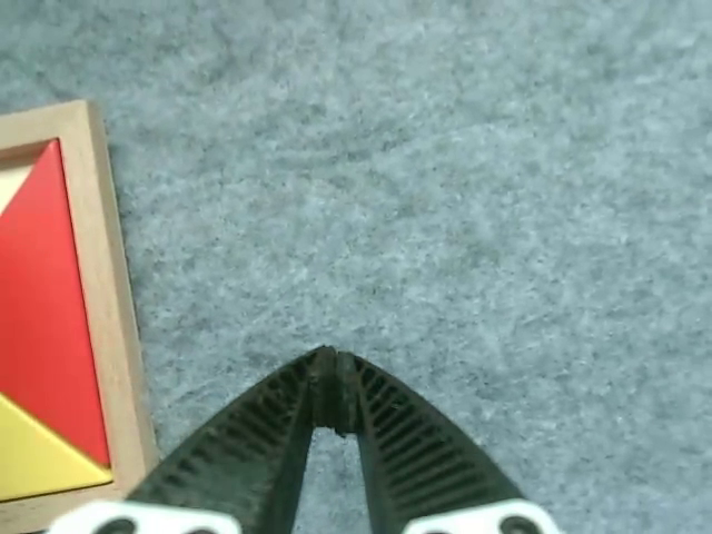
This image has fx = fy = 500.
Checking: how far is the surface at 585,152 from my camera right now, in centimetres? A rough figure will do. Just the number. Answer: 15
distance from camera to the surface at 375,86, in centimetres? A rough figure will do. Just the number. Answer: 15
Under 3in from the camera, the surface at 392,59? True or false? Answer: false
